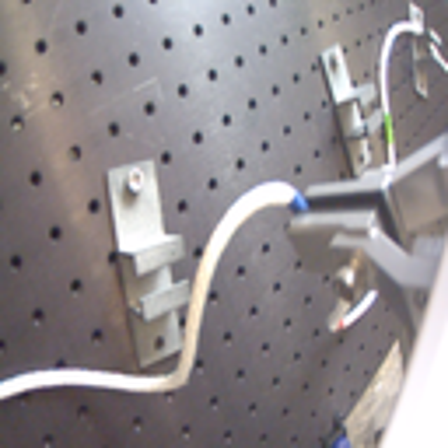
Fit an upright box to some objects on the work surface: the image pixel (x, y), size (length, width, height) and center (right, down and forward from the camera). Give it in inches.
1. metal bracket: [145, 250]; [3.4, 1.2, 1.1]; [-1.5, 0.7, 7.7] in

